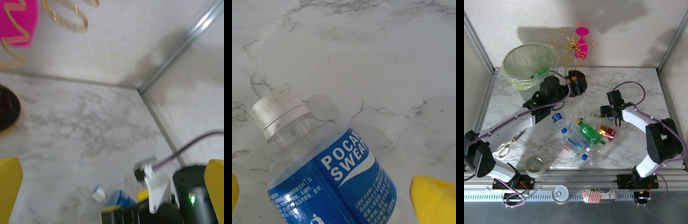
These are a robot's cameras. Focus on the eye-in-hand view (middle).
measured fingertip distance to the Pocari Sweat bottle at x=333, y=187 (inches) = 0.5
